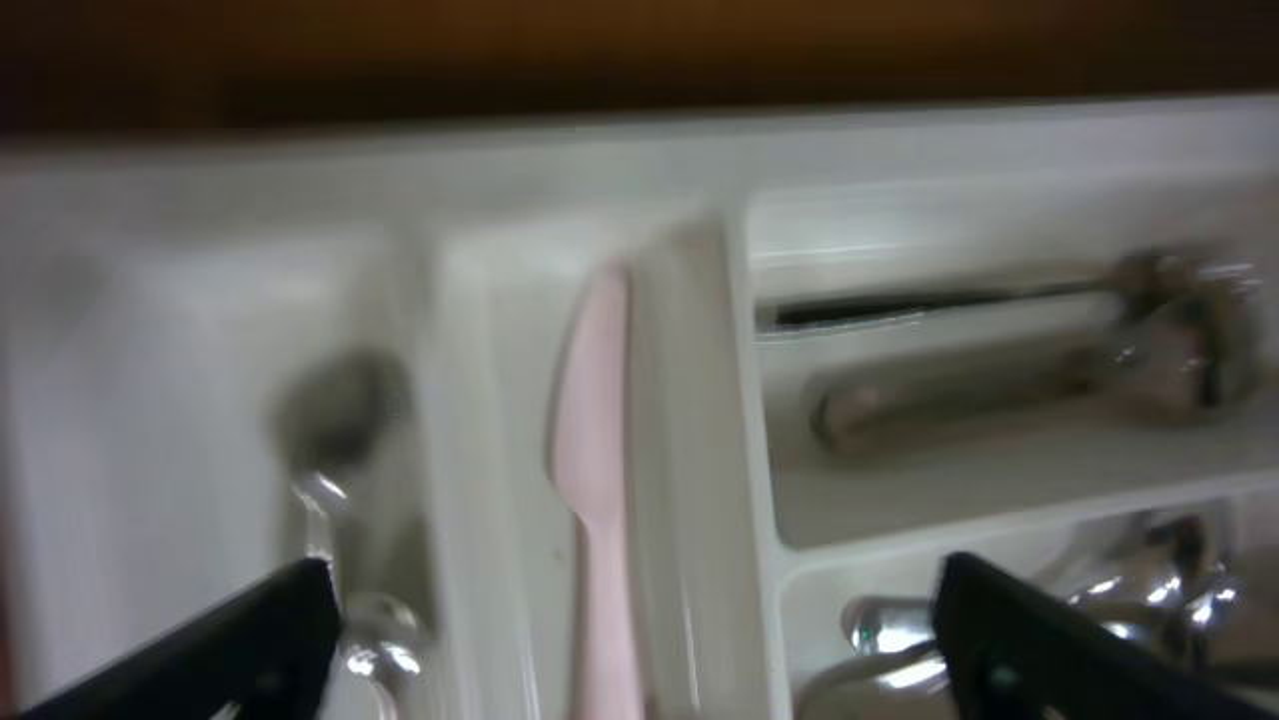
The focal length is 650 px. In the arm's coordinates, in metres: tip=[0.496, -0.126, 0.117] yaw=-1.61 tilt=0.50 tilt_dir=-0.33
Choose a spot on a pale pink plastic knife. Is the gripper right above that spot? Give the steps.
Pale pink plastic knife: at (588, 461)
Spot straight below the gripper: (581, 473)
Error right in the image ≈ 0.002 m
Error up in the image ≈ 0.004 m
Image right, in the arm's axes = (cos(yaw), sin(yaw)) = (cos(-1.61), sin(-1.61)) = (-0.039, -0.999)
Image up, in the arm's axes = (-sin(yaw), cos(yaw)) = (0.999, -0.039)
Move = error right · image right + error up · image up = 0.002 · (-0.039, -0.999) + 0.004 · (0.999, -0.039) = (0.004, -0.002) m
New position = tip + move = (0.496, -0.126) + (0.004, -0.002) = (0.500, -0.128) m
Distance to move = √(0.004² + (-0.002)²) = 0.004 m
Lined up (within 0.02 m)? 0.004 < 0.02, so yes
